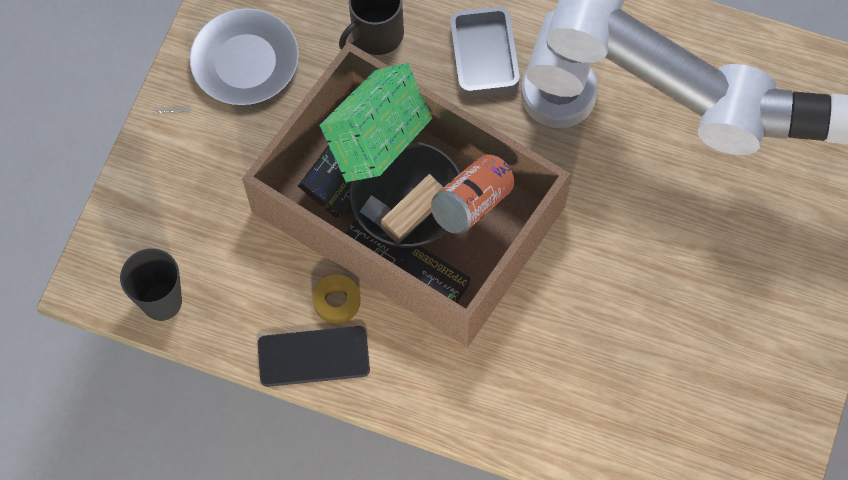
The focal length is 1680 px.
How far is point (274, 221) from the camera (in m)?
2.444
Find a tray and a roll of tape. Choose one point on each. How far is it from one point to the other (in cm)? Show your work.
Tray: at (484, 53), depth ≈ 256.2 cm
Roll of tape: at (340, 311), depth ≈ 239.3 cm
Gap in the image plane ≈ 43.9 cm
Depth gap = 256.2 - 239.3 = 16.9 cm
Total distance = sqrt(gap in the image plane^2 + depth gap^2) = sqrt(43.9^2 + 16.9^2) = 47.0 cm
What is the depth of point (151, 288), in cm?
242.7
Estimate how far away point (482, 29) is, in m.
2.577
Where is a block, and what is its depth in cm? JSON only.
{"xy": [375, 210], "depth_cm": 237.1}
